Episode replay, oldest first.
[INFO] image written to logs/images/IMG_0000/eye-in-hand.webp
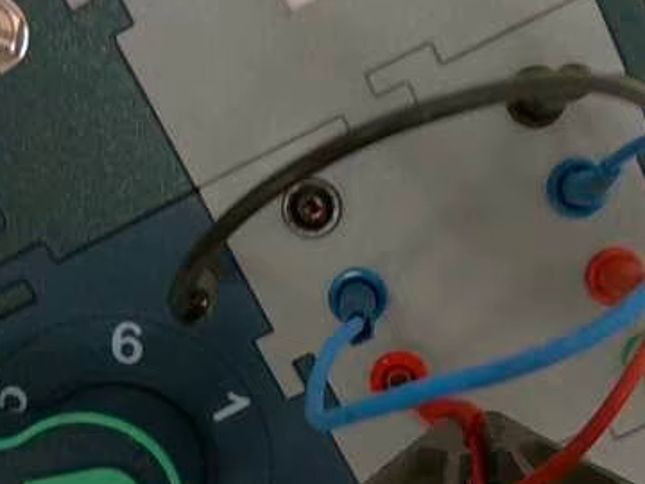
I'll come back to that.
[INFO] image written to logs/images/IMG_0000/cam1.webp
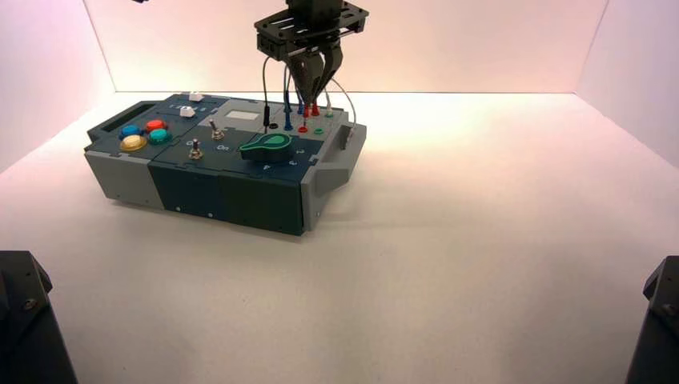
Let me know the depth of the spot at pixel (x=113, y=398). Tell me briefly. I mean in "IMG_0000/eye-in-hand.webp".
It's 180 millimetres away.
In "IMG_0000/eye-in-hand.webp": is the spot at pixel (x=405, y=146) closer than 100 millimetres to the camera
Nope
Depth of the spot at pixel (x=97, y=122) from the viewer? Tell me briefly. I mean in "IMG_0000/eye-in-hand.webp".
The spot at pixel (x=97, y=122) sits about 182 millimetres away.
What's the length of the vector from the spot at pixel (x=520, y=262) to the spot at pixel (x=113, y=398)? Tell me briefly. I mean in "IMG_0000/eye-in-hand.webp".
Looks like 99 millimetres.
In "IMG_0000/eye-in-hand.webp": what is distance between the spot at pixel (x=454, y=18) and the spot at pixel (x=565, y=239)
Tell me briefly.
Approximately 56 millimetres.
